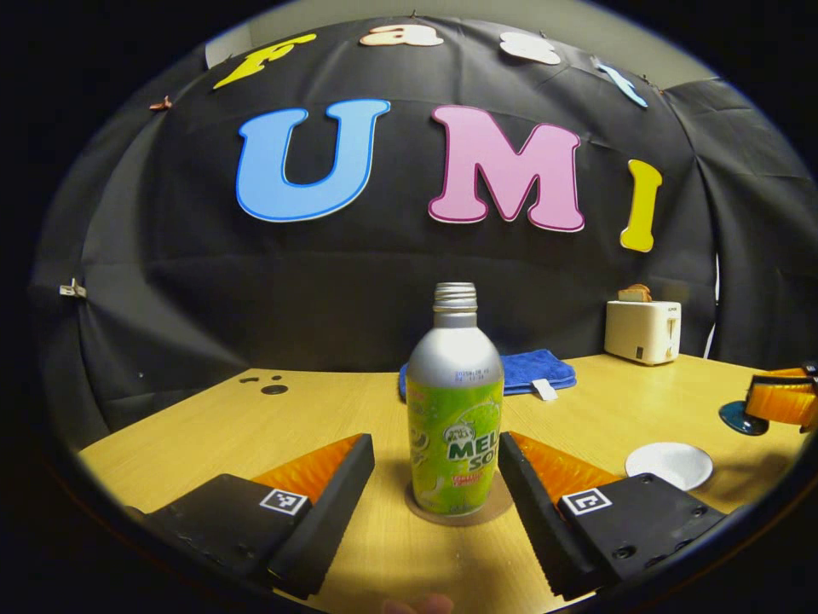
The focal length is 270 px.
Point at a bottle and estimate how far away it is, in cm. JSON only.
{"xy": [456, 409], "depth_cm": 14.5}
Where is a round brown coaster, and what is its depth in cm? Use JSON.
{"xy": [501, 506], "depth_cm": 16.3}
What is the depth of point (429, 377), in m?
0.151
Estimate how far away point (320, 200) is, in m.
0.421
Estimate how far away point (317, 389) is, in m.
0.468
